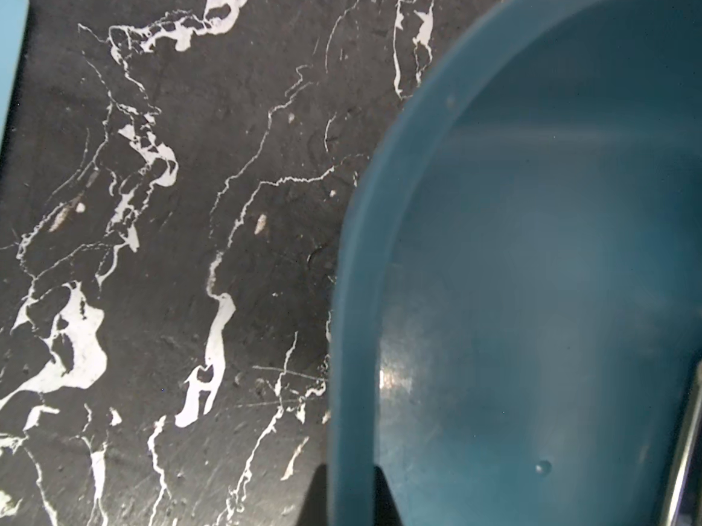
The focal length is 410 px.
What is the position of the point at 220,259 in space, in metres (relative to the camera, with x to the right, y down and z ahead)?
(-0.055, -0.002, 0.173)

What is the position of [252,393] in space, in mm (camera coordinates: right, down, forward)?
(-41, 50, 169)

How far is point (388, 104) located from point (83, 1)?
0.141m

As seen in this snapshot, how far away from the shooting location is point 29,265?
16.8 centimetres

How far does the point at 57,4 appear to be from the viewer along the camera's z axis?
0.178 meters

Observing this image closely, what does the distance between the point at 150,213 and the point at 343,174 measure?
0.274 ft

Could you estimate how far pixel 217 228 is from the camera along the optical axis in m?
0.174

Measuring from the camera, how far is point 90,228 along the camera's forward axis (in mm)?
171

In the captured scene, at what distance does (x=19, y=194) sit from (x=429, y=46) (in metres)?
0.188

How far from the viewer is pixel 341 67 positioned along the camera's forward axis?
184mm

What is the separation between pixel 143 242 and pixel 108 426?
0.071 meters

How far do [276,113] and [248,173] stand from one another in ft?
0.093

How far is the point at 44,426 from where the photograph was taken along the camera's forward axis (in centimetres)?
16.3

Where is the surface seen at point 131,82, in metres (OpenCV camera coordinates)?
(-0.096, -0.074, 0.177)

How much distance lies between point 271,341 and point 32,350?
9.5cm

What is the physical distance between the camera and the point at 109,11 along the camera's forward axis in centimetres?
18.0

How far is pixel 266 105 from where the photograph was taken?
0.591ft

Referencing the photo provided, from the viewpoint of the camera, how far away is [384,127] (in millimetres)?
183
